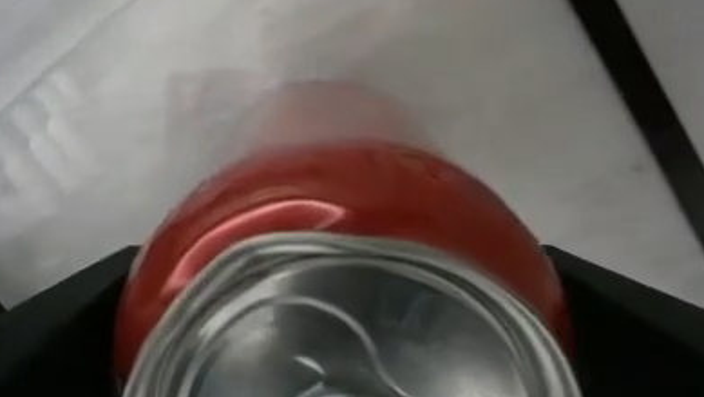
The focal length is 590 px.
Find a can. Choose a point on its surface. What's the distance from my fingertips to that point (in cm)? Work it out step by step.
Where the fingertips would meet: pixel (332, 269), depth: about 11.0 cm
Can: pixel (352, 367), depth: about 7.8 cm
Ahead = object depth - fingertip depth = 7.8 - 11.0 = -3.2 cm
Right of the fingertips: about 0.0 cm
Down from the fingertips: about 0.8 cm
Distance = sqrt(ahead^2 + right^2 + down^2) = sqrt((-3.2)^2 + 0.0^2 + 0.8^2) = 3.3 cm
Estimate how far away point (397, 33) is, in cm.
17.3
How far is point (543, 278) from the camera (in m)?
0.081
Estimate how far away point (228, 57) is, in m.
0.178
